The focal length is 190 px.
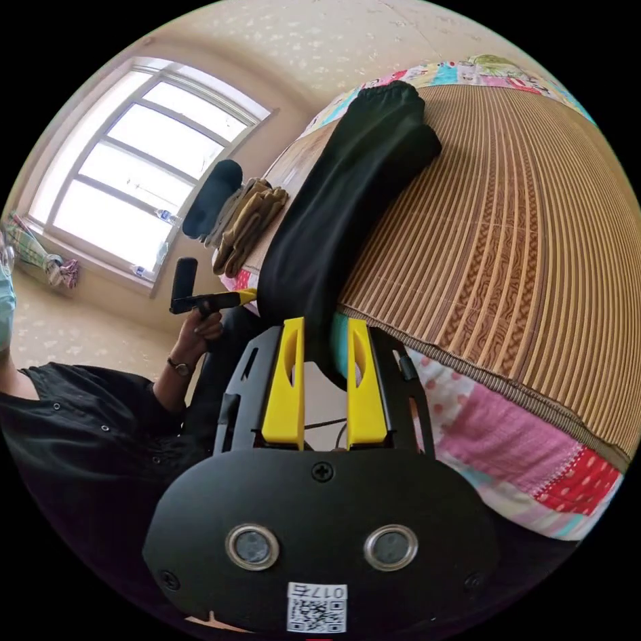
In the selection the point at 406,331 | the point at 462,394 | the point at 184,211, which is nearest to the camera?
the point at 462,394

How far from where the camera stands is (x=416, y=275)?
0.16m

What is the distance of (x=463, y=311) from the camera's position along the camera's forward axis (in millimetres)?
126

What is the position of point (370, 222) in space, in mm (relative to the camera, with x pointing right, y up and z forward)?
(61, 120, 210)

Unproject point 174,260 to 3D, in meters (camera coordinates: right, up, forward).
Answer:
(-1.050, 0.437, 1.105)

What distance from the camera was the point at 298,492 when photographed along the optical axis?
3.8 centimetres

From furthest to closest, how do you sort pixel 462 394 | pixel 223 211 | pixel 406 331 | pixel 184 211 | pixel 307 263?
pixel 184 211, pixel 223 211, pixel 307 263, pixel 406 331, pixel 462 394

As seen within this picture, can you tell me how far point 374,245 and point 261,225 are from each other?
0.36 m

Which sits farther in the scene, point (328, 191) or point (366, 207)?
point (328, 191)

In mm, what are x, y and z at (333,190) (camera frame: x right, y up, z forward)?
(20, 212, 272)

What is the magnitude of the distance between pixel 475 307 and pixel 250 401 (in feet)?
0.54

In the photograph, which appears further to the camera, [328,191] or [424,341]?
[328,191]

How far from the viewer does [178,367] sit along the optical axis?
0.31 m

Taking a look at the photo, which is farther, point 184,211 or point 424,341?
point 184,211

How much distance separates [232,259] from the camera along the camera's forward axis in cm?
47.0

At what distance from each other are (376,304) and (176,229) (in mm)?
1536

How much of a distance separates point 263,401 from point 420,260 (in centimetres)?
17.9

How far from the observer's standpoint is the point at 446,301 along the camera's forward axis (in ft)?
0.46

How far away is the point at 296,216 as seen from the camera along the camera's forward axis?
1.045 ft

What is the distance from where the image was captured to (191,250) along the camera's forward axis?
1.15m

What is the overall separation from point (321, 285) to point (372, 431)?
6.58 inches

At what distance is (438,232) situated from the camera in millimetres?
162

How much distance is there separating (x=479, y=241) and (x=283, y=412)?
20.4 centimetres
